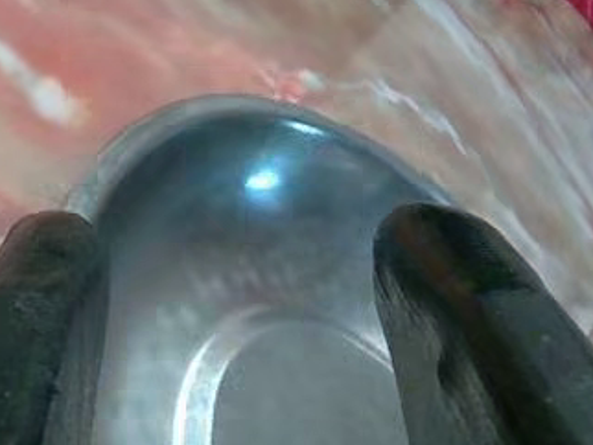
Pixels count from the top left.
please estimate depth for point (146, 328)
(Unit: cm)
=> 16.6
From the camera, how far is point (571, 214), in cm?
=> 41.9
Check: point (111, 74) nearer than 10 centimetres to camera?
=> no
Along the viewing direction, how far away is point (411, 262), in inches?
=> 3.8
